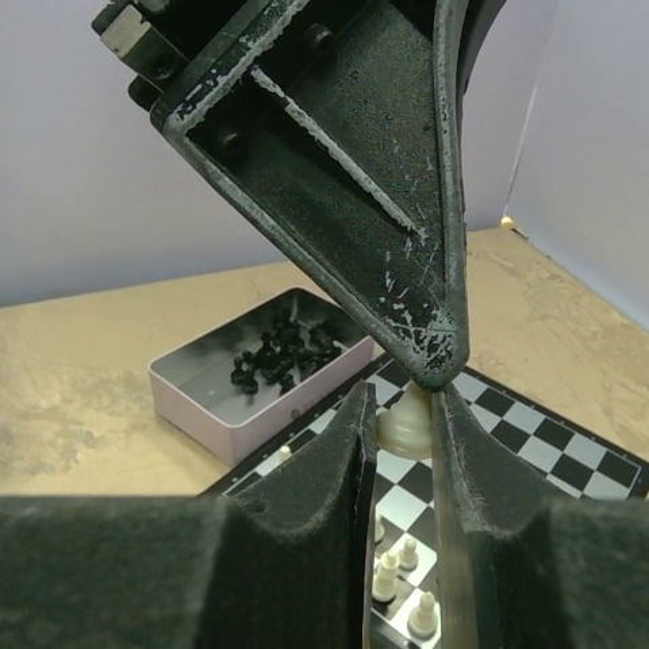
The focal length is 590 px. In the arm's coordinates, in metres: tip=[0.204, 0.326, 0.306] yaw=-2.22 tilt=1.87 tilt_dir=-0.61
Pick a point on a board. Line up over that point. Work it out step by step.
Board: at (545, 452)
Where the gripper would land: (404, 393)
Offset right in the picture ≈ 0.156 m
Offset up in the picture ≈ 0.258 m (as if seen from straight overhead; perspective puts the point's pixel below the landing spot)
Picture right, in the arm's axes = (cos(yaw), sin(yaw)) = (cos(-2.22), sin(-2.22)) = (-0.605, -0.797)
Picture up, in the arm's axes = (-sin(yaw), cos(yaw)) = (0.797, -0.605)
Move = offset right × picture right + offset up × picture up = 0.156 × (-0.605, -0.797) + 0.258 × (0.797, -0.605) = (0.111, -0.280) m
New position = tip + move = (0.204, 0.326) + (0.111, -0.280) = (0.315, 0.046) m
Length of the move = √(0.111² + (-0.280)²) = 0.301 m
Lined up before moving (within 0.02 m)? 0.301 ≥ 0.02, so no
